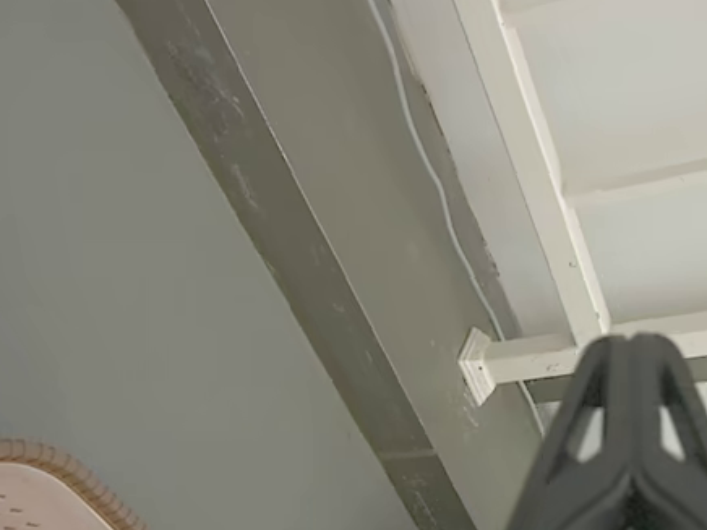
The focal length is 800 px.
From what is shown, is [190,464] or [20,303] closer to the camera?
[20,303]

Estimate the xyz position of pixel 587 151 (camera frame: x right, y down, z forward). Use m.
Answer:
(0.304, -0.155, 1.035)

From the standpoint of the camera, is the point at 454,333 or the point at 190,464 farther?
the point at 454,333

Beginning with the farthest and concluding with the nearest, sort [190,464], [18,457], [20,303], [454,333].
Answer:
[454,333] > [190,464] > [20,303] > [18,457]

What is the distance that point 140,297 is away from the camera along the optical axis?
0.689 m

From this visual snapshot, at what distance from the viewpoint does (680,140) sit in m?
0.978

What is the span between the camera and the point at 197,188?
2.504ft

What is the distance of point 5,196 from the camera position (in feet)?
2.013

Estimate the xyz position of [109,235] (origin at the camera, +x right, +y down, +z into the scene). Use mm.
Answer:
(-175, -21, 676)

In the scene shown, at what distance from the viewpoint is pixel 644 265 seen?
3.576 ft

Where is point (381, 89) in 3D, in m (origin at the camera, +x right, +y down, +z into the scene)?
(0.034, -0.195, 0.928)

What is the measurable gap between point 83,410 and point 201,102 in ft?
0.901

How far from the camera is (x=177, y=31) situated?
2.363ft

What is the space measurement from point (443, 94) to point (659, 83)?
0.276 m

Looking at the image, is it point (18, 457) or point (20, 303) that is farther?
point (20, 303)

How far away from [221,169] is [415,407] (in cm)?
30.3

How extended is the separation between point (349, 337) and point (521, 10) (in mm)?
357

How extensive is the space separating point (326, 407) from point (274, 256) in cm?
16.7

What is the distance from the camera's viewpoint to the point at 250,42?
2.434 feet

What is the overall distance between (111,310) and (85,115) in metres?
0.147

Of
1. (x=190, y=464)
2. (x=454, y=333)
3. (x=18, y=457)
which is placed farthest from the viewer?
(x=454, y=333)

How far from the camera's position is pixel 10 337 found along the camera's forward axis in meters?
0.592

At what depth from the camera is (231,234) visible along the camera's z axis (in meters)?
0.786
